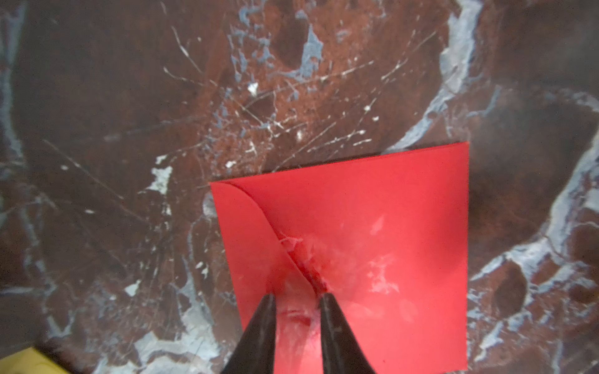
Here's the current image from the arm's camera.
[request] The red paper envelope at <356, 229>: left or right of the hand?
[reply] Right.
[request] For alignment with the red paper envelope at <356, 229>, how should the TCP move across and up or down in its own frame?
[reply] Right 2.6cm, up 3.0cm.
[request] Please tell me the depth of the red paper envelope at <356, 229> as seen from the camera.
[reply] 9.3cm.
